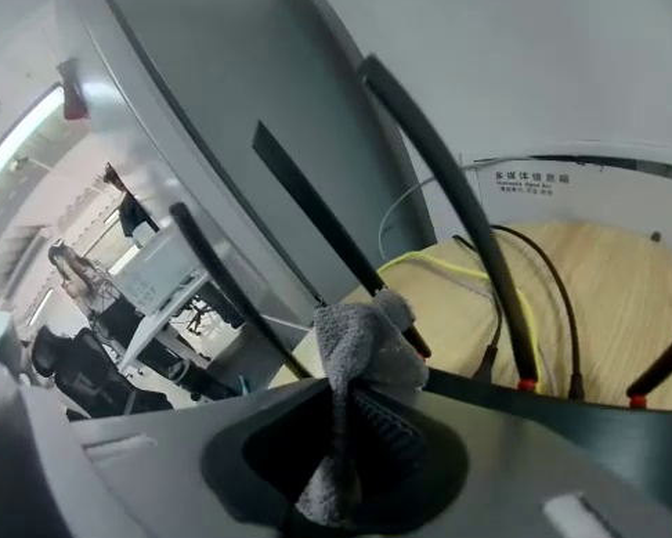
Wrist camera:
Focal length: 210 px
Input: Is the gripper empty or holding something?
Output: Holding something
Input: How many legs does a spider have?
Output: Eight legs
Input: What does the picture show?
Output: A wide-angle view of a gripper holding a grey cloth near black antennas and cables on a wooden surface, with people in an office to the left.
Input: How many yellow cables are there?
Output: There is one yellow cable.
Input: What's the camera's distance to the antennas at (452, 183)? Roughly is fine. Use a full sentence.
Output: From where the picture was taken, the antennas at (452, 183) is about 0.06 metres away.
